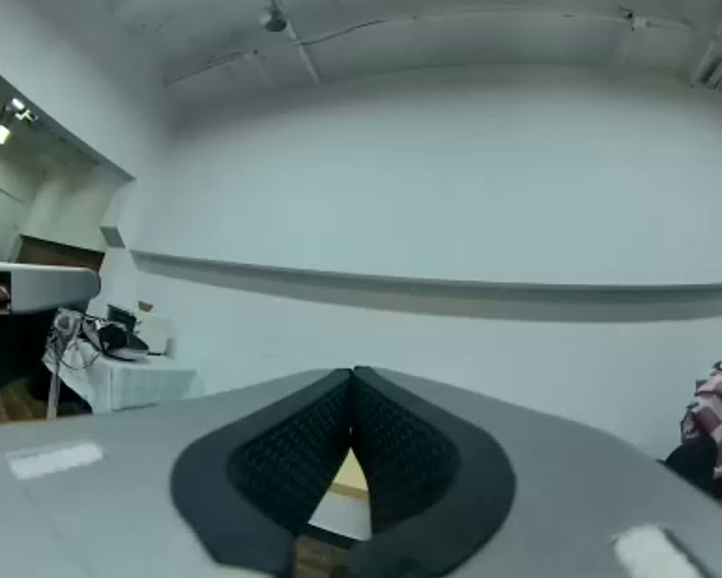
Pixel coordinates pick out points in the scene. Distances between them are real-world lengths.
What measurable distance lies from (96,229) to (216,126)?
178.4 centimetres

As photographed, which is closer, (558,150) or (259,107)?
(558,150)

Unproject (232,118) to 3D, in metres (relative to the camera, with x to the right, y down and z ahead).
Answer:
(-1.161, -1.486, 2.076)

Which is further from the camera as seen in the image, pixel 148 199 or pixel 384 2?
pixel 148 199

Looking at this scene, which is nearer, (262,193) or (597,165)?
(597,165)

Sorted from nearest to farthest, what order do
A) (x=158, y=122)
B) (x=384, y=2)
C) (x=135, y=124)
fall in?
(x=384, y=2) < (x=135, y=124) < (x=158, y=122)

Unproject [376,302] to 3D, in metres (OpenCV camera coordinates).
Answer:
(0.085, 0.071, 1.524)

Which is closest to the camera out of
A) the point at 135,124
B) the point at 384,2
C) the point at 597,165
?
the point at 597,165

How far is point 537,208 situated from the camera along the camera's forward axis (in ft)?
4.07

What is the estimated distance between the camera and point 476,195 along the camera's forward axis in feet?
4.41

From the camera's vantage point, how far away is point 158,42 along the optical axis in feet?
5.34

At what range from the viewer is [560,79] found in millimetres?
1332

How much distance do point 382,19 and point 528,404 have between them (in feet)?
7.52

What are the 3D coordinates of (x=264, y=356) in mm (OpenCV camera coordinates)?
(-558, 407, 1628)

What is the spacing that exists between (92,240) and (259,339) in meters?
2.44

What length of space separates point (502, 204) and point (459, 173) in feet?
0.96

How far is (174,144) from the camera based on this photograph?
7.382 feet

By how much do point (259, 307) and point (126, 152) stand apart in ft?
6.48

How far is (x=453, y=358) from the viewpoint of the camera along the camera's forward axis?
1367 millimetres

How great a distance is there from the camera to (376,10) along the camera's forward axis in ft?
4.49

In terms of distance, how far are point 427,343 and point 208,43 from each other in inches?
115.06

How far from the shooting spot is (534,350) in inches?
49.95

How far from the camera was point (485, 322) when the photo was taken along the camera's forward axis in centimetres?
135.8
